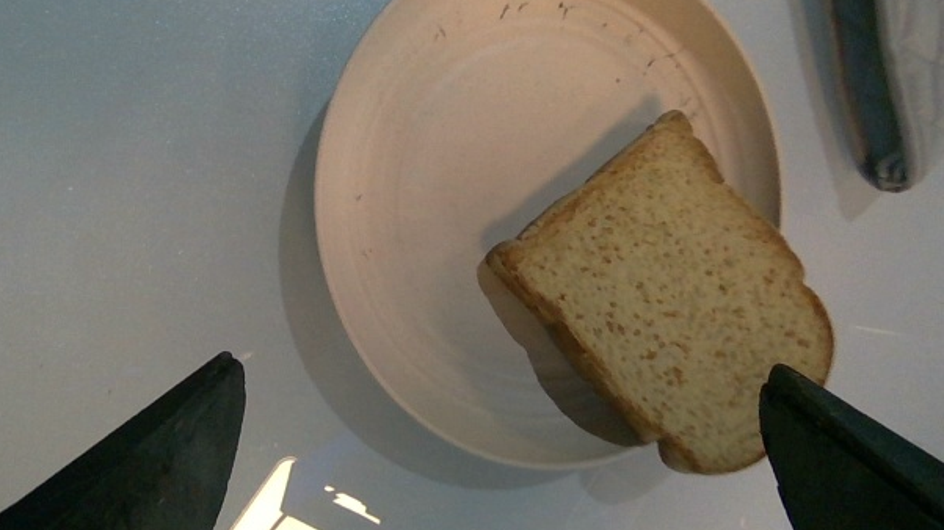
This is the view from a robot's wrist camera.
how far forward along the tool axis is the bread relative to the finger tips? approximately 14.0 centimeters
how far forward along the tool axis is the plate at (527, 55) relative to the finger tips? approximately 21.0 centimeters
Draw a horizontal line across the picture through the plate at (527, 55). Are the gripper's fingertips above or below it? below
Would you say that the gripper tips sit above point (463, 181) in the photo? no
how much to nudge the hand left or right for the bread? right 8.7 centimeters
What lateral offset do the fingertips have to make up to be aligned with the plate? right 3.0 centimeters
